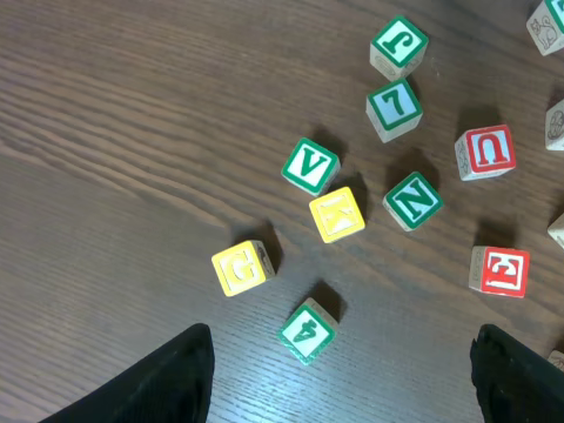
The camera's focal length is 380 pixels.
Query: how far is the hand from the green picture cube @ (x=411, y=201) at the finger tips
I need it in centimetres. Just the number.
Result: 17.2
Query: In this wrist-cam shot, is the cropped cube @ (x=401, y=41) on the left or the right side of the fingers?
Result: right
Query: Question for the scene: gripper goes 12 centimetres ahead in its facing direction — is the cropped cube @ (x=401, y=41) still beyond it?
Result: Yep
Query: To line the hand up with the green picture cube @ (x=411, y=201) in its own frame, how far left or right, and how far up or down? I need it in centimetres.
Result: right 4.8, then down 3.4
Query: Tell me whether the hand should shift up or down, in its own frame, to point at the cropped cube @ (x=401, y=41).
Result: up
